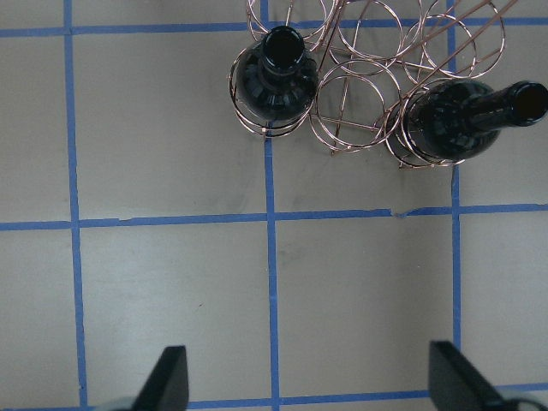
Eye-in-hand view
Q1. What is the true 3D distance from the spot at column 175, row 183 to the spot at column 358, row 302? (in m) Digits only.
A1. 0.277

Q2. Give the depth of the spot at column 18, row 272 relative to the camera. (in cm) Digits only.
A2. 49.2

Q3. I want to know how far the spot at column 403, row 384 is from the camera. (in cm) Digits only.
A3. 51.3

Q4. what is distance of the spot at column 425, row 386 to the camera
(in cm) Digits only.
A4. 51.5

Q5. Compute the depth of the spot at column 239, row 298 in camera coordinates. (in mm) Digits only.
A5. 503

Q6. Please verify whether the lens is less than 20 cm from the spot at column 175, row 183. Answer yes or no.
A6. No.

